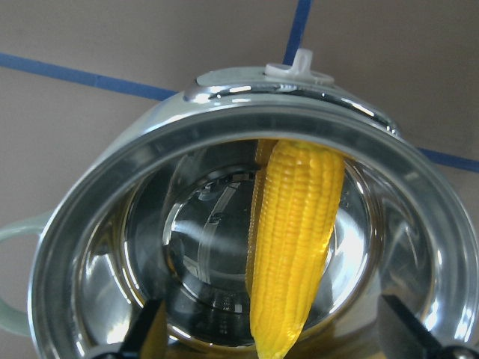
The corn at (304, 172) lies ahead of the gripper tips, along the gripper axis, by 3.8 cm.
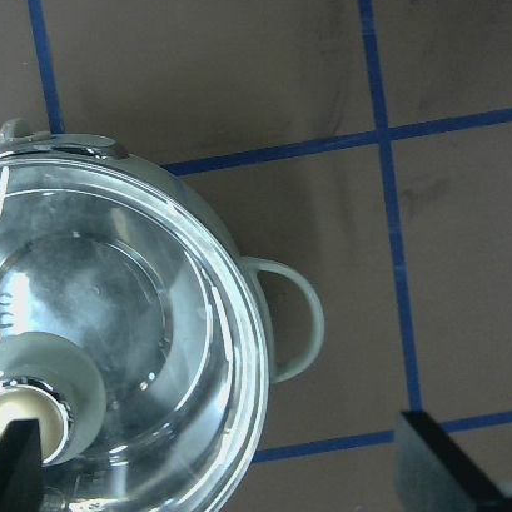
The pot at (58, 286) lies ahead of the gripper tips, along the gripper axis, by 21.3 cm.
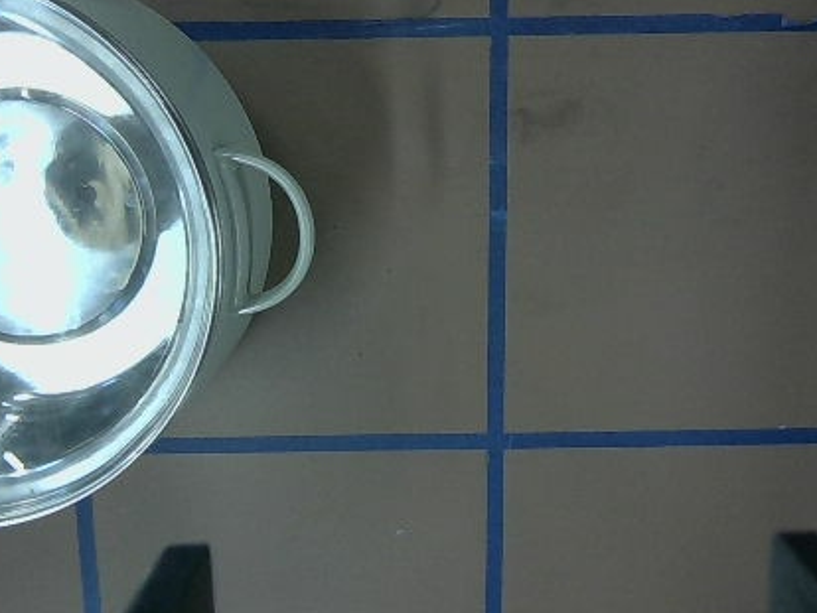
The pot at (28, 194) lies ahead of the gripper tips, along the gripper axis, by 27.3 cm.
